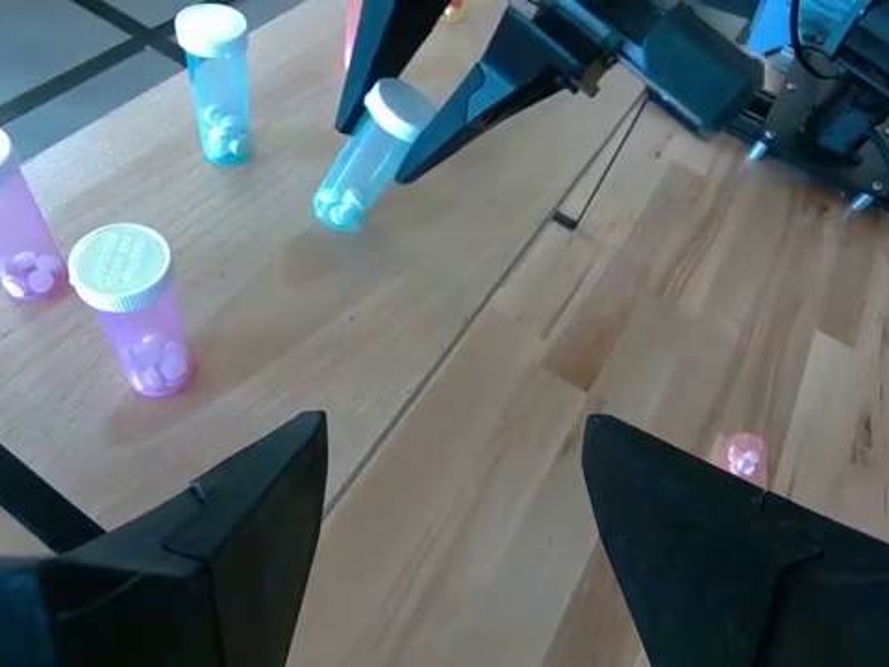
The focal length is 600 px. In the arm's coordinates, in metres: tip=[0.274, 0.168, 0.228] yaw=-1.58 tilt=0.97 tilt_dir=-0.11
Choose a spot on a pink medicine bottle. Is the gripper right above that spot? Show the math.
Pink medicine bottle: at (119, 260)
Where the gripper would land: (367, 646)
Offset right in the image ≈ -0.087 m
Offset up in the image ≈ 0.062 m
Image right, in the arm's axes = (cos(yaw), sin(yaw)) = (cos(-1.58), sin(-1.58)) = (-0.009, -1.000)
Image up, in the arm's axes = (-sin(yaw), cos(yaw)) = (1.000, -0.009)
Move = offset right * image right + offset up * image up = -0.087 * (-0.009, -1.000) + 0.062 * (1.000, -0.009) = (0.063, 0.086) m
New position = tip + move = (0.274, 0.168) + (0.063, 0.086) = (0.337, 0.254) m
Length of the move = sqrt(0.063^2 + 0.086^2) = 0.107 m
Lined up (within 0.02 m)? 0.107 >= 0.02, so no
